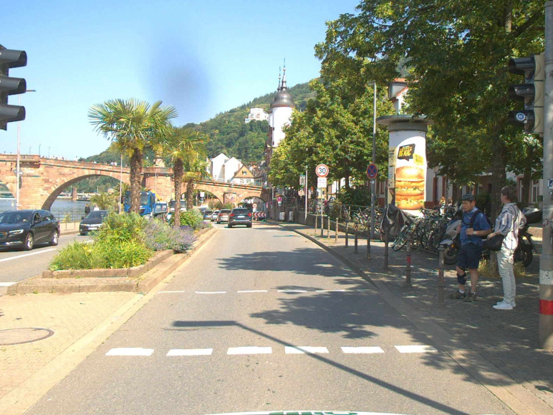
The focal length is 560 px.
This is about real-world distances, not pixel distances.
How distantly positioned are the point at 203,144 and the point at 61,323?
55.6 ft

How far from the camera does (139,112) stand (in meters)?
14.8

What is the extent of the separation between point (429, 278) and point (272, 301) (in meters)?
3.74

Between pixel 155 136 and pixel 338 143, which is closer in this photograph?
pixel 155 136

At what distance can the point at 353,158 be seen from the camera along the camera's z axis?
108 feet

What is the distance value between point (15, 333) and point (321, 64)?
7510 millimetres

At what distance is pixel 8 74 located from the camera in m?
6.08

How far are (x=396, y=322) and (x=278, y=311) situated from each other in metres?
1.69

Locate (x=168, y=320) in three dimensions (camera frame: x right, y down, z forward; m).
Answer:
(-1.43, 1.44, 7.46)

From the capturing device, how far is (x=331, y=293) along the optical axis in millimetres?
9622

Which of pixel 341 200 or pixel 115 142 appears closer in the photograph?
pixel 115 142

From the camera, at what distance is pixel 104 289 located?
988 cm

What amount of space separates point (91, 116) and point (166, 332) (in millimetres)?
9781

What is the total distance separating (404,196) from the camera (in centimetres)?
2052

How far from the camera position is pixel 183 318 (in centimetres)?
765

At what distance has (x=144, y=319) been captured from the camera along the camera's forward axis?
7.55 metres

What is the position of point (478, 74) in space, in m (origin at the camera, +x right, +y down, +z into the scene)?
(4.46, -2.78, 12.23)

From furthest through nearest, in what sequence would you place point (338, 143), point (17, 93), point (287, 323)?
1. point (338, 143)
2. point (287, 323)
3. point (17, 93)

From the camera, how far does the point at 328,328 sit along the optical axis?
6.95 metres

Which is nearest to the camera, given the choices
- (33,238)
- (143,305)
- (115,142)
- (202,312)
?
(202,312)

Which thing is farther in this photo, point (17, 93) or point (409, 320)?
point (409, 320)

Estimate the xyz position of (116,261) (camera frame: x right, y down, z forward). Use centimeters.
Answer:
(-316, 102, 1108)

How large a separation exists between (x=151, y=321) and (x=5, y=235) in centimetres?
1458
